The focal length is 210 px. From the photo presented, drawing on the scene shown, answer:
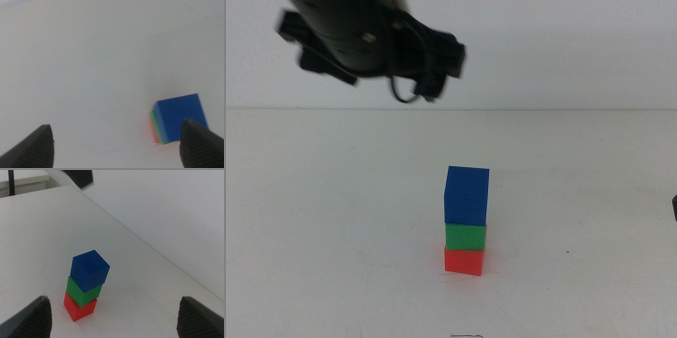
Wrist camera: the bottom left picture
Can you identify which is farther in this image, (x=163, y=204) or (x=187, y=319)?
(x=163, y=204)

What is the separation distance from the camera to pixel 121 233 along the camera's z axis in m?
0.719

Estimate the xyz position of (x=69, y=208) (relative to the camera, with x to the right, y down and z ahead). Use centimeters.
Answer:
(-14.9, -16.0, 73.9)

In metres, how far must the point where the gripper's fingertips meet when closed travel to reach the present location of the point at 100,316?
0.379

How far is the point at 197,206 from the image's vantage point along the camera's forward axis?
570mm

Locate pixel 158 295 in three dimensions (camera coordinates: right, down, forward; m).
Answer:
(0.123, 0.109, 0.564)

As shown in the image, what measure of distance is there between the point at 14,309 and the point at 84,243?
0.878 feet

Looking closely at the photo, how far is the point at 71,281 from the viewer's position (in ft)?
1.340

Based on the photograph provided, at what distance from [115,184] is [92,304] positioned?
1.474ft

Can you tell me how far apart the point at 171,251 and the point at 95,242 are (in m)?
0.240

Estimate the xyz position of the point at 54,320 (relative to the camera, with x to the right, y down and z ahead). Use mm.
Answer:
(-122, 140, 443)

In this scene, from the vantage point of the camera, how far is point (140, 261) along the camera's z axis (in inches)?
25.16

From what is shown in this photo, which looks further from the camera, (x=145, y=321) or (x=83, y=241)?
(x=83, y=241)

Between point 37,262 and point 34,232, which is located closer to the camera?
point 37,262

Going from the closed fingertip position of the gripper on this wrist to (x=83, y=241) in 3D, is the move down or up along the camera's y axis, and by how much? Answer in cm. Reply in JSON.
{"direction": "up", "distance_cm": 6.9}

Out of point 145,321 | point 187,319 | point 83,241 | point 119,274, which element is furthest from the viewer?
point 83,241

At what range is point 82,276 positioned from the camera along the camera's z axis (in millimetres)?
371

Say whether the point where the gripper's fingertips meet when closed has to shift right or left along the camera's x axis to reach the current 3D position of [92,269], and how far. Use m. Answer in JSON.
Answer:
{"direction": "left", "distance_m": 0.036}

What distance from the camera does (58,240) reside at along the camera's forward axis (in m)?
0.611

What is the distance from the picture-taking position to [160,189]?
2.053 ft

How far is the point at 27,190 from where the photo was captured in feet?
2.905

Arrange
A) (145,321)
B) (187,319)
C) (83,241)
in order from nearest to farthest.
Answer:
(187,319), (145,321), (83,241)

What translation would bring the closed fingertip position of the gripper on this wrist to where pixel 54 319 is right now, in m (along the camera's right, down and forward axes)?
(-0.124, 0.107, 0.326)

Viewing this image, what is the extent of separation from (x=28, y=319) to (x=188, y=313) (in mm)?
76

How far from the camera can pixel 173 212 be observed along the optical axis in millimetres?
624

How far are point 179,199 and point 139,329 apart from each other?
0.365 meters

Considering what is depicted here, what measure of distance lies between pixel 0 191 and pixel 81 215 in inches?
13.02
